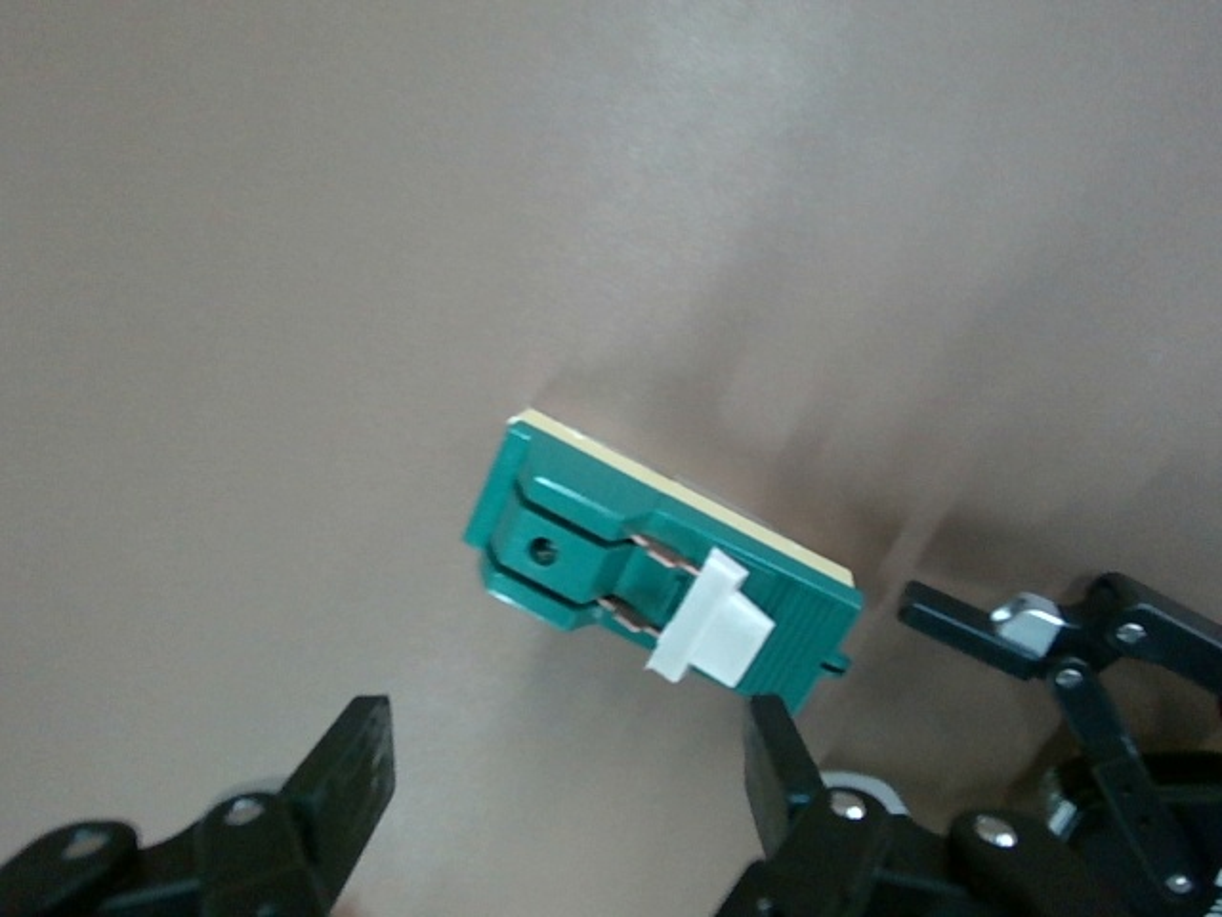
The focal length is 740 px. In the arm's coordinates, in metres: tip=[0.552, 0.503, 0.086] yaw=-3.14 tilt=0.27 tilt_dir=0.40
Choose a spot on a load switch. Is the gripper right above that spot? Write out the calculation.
Load switch: at (661, 585)
Spot straight below the gripper: (620, 629)
Gap right in the picture ~ 0.010 m
Gap up in the picture ~ 0.012 m
Picture right, in the arm's axes = (cos(yaw), sin(yaw)) = (cos(-3.14), sin(-3.14)) = (-1.000, -0.002)
Picture up, in the arm's axes = (-sin(yaw), cos(yaw)) = (0.002, -1.000)
Move = gap right * picture right + gap up * picture up = 0.010 * (-1.000, -0.002) + 0.012 * (0.002, -1.000) = (-0.010, -0.012) m
New position = tip + move = (0.552, 0.503) + (-0.010, -0.012) = (0.542, 0.491) m
Distance to move = sqrt((-0.010)**2 + (-0.012)**2) = 0.016 m
Lined up (within 0.02 m)? 0.016 < 0.02, so yes
